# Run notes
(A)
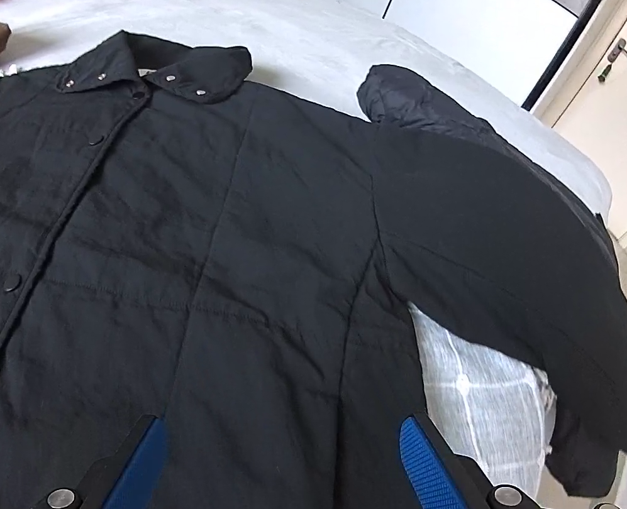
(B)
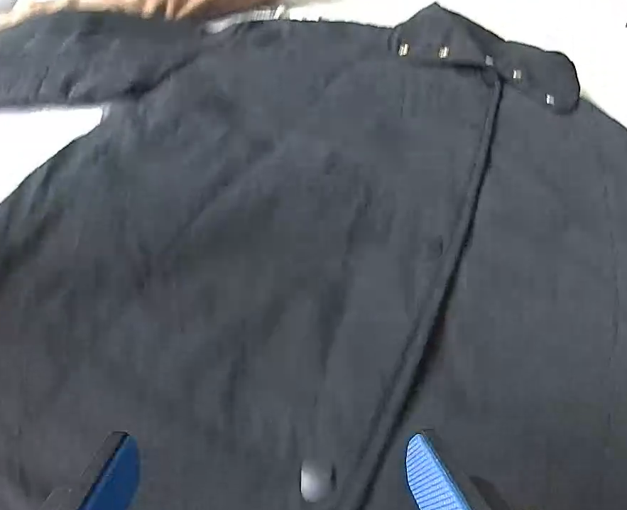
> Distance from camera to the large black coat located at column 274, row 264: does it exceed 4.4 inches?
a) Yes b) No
a) Yes
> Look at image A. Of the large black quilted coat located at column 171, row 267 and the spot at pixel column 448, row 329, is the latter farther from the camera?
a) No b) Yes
b) Yes
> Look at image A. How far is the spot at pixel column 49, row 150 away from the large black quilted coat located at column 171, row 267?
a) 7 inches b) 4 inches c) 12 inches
a) 7 inches
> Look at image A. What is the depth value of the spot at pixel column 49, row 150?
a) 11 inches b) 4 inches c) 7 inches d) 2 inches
a) 11 inches
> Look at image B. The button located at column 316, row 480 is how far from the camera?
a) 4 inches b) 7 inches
b) 7 inches
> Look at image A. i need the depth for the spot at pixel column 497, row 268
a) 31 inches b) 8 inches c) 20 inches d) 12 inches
d) 12 inches
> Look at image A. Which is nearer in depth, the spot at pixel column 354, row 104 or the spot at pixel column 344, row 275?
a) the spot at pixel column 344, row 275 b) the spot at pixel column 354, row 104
a) the spot at pixel column 344, row 275
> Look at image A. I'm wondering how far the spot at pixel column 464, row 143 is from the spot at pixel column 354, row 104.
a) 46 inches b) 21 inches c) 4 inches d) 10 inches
d) 10 inches
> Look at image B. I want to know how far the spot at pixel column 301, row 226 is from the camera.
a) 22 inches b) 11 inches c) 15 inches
b) 11 inches
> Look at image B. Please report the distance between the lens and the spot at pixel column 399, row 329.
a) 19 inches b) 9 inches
b) 9 inches
